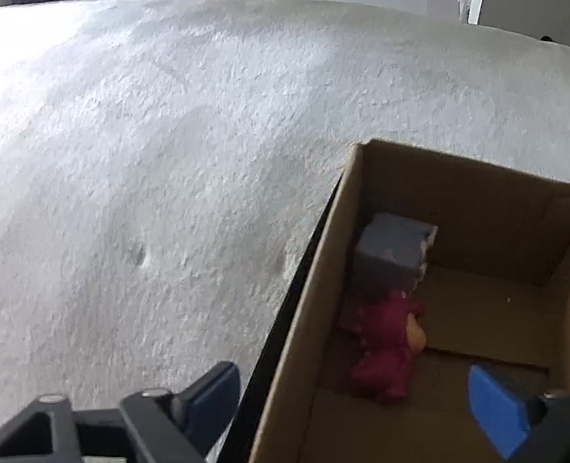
- Please tell me whether the surface at x=281, y=392 or the surface at x=202, y=197 is farther from the camera.
- Of the surface at x=281, y=392 and the surface at x=202, y=197, the more remote from the camera is the surface at x=202, y=197.
- Please tell me whether the surface at x=562, y=4 or the surface at x=435, y=178 is farther from the camera.
- Of the surface at x=562, y=4 and the surface at x=435, y=178, the more remote from the camera is the surface at x=562, y=4.
- Please tell me whether the surface at x=57, y=407 or the surface at x=374, y=382 is farther from the camera.
- Of the surface at x=57, y=407 and the surface at x=374, y=382, the more remote from the camera is the surface at x=374, y=382.
